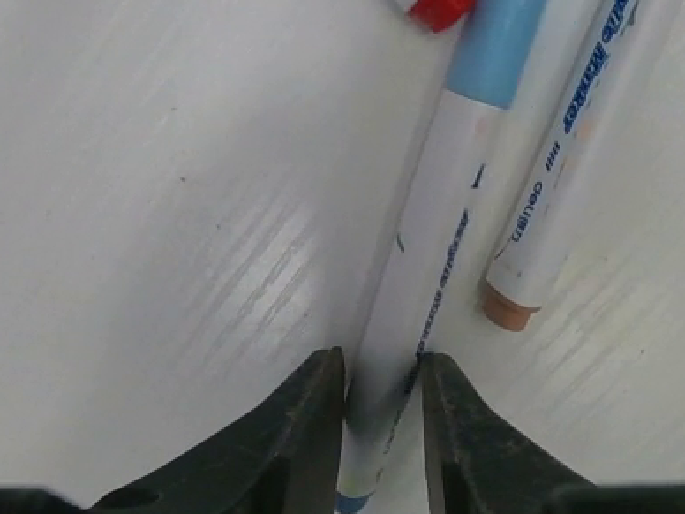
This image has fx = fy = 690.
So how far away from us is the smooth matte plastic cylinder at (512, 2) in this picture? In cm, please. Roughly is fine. around 12 cm
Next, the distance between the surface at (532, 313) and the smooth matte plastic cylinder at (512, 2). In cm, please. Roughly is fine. around 6 cm
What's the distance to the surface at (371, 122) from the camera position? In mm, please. around 134 mm
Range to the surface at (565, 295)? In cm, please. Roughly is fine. around 14 cm
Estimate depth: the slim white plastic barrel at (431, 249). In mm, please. around 135 mm
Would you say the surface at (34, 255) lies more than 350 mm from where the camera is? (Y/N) N
